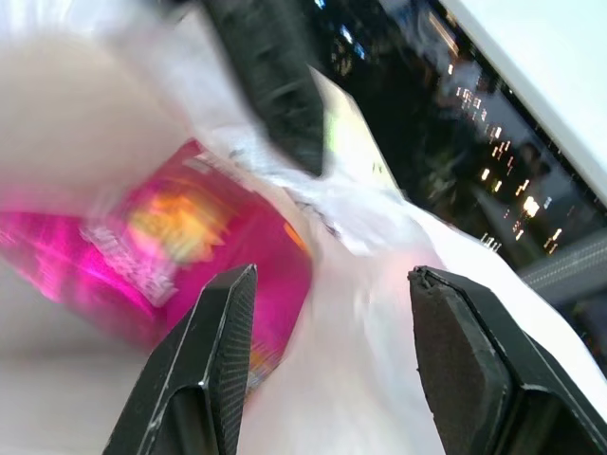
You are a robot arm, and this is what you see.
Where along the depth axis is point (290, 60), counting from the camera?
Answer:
118 millimetres or so.
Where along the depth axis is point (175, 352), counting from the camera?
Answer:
68 millimetres or so.
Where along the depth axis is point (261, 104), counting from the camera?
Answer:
124 millimetres or so.
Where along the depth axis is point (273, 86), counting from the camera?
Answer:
122 millimetres or so.
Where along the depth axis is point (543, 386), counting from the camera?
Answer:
60 millimetres or so.
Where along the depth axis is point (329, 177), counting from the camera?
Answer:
140 millimetres or so.
